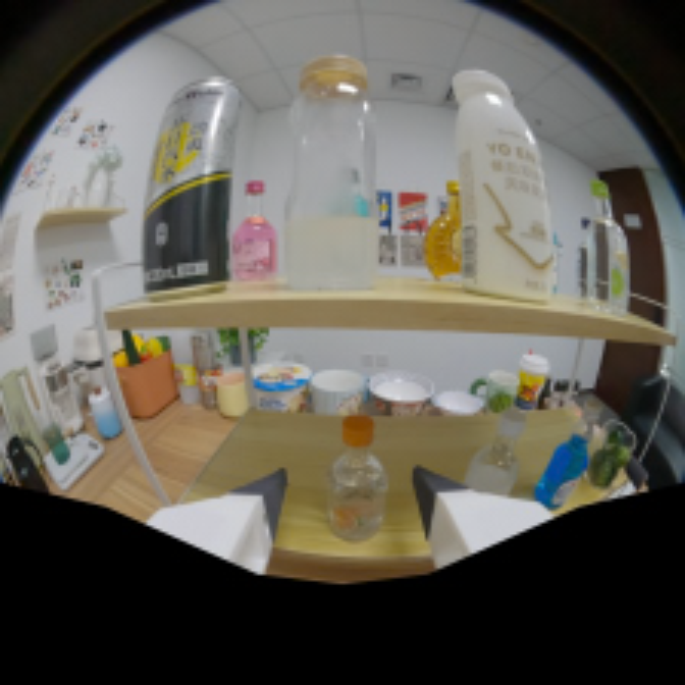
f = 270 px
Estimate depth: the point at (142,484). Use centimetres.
Approx. 32.7 centimetres
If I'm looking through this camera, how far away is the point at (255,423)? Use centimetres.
Approx. 30.5 centimetres
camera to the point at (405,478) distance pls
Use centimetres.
Approx. 21.7 centimetres
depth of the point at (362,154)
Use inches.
Approx. 3.8 inches
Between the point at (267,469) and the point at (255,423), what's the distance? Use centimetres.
Approx. 8.7 centimetres
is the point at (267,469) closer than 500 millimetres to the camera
Yep
